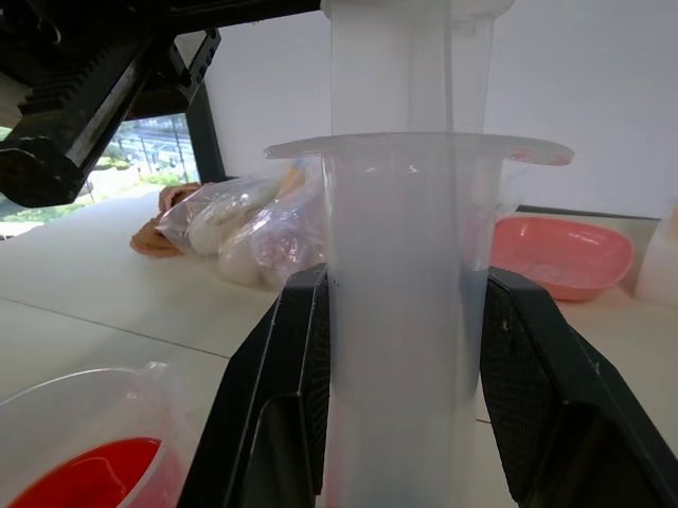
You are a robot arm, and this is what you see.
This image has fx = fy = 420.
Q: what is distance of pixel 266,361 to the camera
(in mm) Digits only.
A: 64
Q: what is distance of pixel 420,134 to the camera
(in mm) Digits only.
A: 76
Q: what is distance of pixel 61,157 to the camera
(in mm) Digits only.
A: 76
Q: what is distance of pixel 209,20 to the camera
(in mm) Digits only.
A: 96
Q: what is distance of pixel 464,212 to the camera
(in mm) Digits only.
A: 80
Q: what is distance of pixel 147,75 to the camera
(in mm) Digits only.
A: 105
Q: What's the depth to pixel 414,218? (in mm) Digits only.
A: 79
